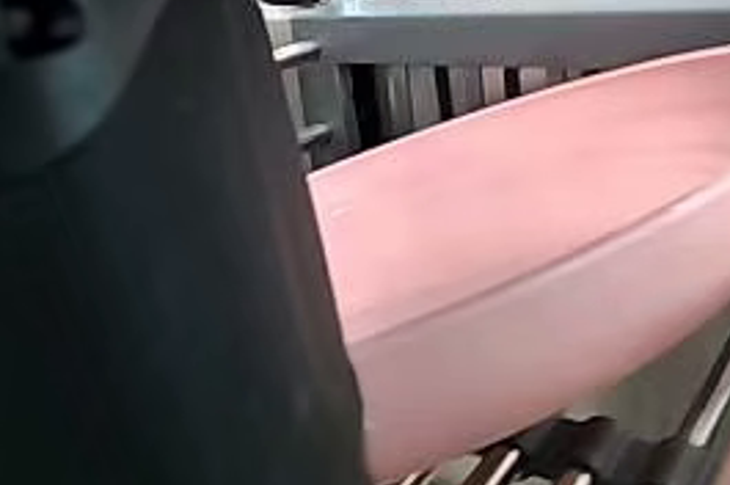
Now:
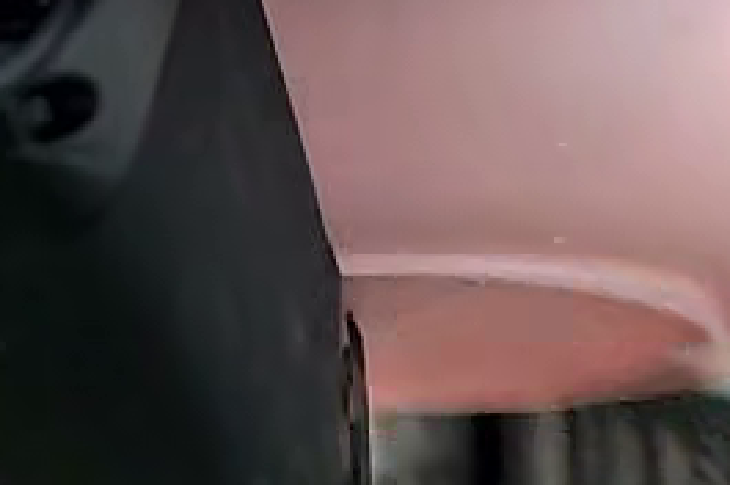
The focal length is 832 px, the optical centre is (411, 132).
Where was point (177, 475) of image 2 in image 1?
on the gripper
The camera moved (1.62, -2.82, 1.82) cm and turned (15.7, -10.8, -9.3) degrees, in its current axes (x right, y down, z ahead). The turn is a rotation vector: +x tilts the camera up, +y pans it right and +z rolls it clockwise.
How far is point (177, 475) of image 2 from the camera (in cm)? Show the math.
Match in image 1: it moves with the camera, so can't triangulate
Depth ≈ 6.0 cm
